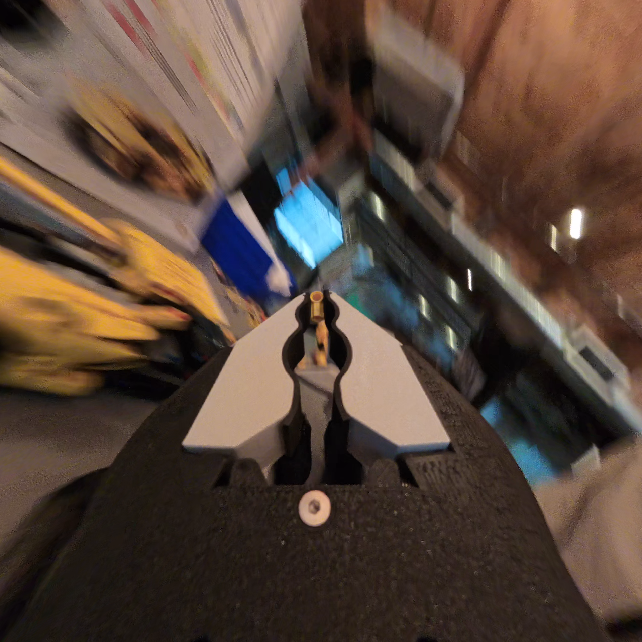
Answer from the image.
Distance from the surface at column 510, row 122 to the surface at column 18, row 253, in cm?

roughly 387cm

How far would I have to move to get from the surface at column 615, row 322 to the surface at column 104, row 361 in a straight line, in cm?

roughly 480cm

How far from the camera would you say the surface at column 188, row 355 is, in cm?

roughly 20cm

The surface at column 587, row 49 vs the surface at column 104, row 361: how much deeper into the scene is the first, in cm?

roughly 181cm

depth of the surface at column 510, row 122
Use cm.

roughly 273cm

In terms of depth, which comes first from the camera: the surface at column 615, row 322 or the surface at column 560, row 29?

the surface at column 560, row 29

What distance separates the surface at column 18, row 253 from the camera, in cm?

roughly 13cm

